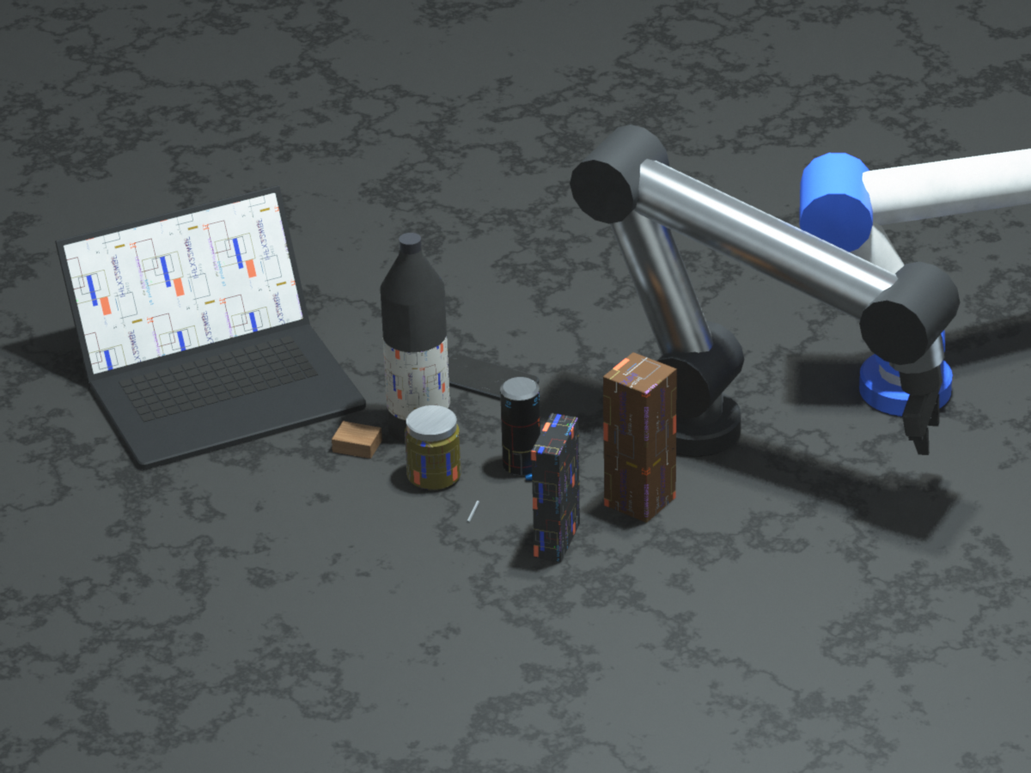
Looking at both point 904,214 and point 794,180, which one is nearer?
point 904,214

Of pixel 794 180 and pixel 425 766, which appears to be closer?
pixel 425 766

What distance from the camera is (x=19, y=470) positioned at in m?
4.452

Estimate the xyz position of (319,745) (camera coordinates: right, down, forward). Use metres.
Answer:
(-0.242, 0.442, 3.963)

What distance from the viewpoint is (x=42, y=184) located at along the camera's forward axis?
16.679 feet

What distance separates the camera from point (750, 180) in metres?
5.040

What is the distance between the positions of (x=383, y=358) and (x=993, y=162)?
918mm

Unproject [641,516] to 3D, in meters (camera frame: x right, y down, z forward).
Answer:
(0.169, 0.175, 4.317)

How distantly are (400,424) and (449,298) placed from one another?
370 mm

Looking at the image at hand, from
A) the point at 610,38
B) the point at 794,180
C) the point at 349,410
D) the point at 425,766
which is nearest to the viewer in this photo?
the point at 425,766

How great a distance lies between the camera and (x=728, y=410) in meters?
4.467

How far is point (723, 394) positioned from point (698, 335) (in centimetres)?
15.2

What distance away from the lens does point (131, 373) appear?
4.620m

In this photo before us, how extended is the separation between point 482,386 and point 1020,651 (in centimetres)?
91.3

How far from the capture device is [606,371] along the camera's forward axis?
181.73 inches

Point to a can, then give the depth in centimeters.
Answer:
(519, 423), 435.7 centimeters

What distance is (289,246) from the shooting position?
469.3 cm

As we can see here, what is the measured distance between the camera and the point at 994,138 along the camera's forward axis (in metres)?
5.128
